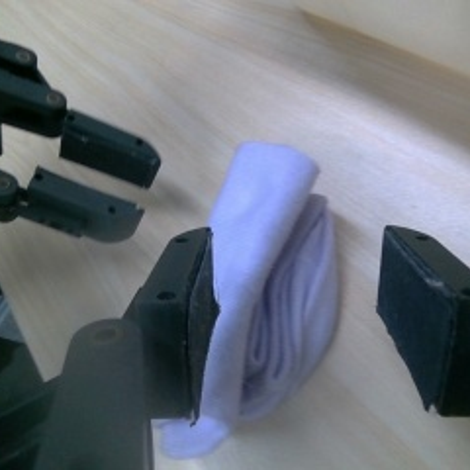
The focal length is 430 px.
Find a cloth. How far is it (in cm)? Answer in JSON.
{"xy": [271, 220], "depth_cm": 13.9}
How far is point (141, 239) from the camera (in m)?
0.209
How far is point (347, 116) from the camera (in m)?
0.170
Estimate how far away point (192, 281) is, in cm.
7.6
